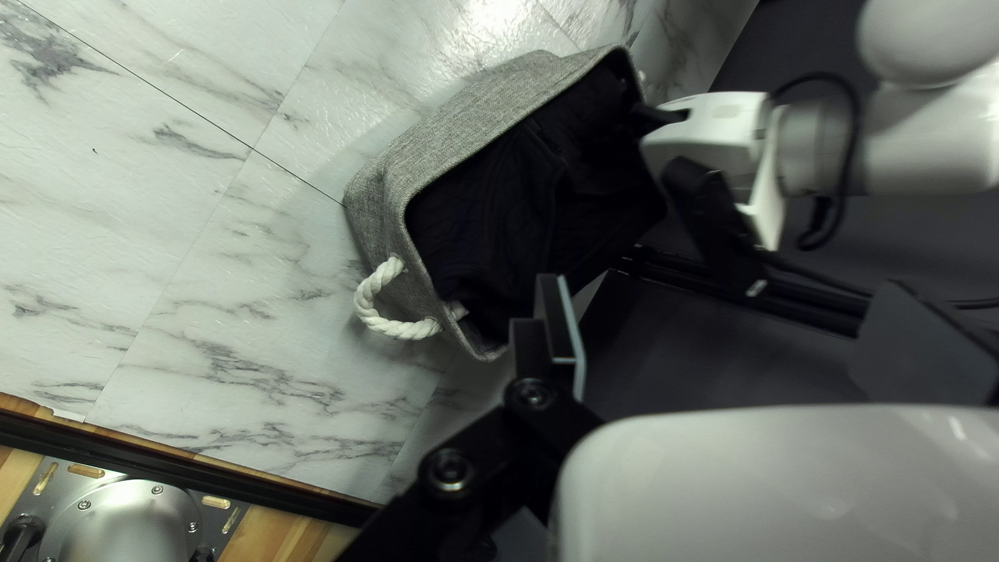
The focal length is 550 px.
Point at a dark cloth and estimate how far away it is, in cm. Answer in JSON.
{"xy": [542, 207], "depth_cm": 49.2}
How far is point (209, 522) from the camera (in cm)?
54.7
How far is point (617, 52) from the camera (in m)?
0.54
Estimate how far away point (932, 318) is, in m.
0.12
